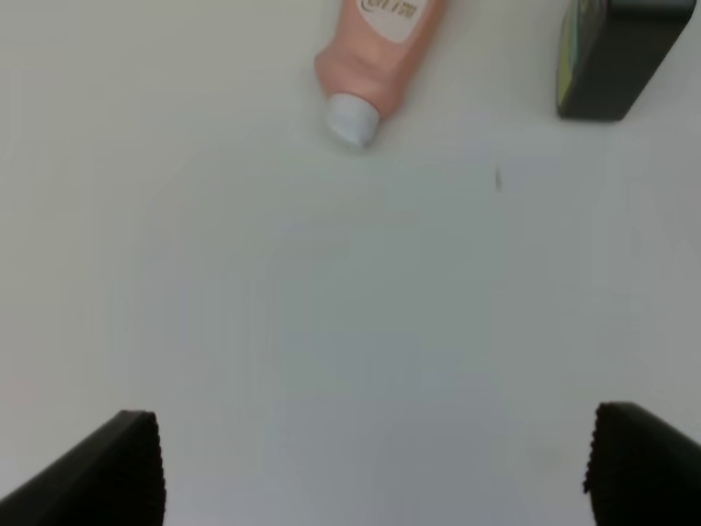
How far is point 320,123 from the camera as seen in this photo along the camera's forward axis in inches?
14.37

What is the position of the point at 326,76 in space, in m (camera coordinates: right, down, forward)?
(-0.015, -0.099, 0.342)

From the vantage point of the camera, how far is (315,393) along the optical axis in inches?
13.13

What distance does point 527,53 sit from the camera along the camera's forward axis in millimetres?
366

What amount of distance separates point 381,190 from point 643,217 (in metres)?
0.13

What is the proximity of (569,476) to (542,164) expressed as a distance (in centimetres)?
15.6

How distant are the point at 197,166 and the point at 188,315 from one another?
82 millimetres

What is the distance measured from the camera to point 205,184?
0.36 metres

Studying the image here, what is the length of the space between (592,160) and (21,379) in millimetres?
317

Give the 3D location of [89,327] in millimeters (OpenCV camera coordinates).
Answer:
(-139, 31, 349)

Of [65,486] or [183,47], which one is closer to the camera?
[65,486]

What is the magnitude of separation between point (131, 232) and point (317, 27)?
15.4cm

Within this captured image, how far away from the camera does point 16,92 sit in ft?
1.26

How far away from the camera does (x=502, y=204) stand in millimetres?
347

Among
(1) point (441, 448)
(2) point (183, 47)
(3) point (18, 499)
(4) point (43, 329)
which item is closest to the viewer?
(3) point (18, 499)

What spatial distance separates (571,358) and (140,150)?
253 millimetres

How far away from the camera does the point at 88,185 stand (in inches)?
14.43

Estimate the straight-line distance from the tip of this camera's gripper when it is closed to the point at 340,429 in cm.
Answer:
21.1

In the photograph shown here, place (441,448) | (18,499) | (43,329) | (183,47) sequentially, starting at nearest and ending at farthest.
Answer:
1. (18,499)
2. (441,448)
3. (43,329)
4. (183,47)

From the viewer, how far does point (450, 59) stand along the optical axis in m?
0.37

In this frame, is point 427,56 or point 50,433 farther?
point 427,56

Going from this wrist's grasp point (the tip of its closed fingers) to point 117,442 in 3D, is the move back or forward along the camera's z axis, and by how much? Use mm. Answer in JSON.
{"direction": "back", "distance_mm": 19}

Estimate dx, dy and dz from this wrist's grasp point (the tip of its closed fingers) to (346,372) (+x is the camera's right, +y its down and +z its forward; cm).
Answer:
(-0.8, 2.2, 21.1)

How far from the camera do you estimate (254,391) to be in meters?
0.34

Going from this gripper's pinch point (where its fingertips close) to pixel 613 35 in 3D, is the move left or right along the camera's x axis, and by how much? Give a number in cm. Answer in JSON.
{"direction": "right", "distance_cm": 10.0}

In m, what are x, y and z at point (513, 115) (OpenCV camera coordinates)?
(0.084, -0.082, 0.358)
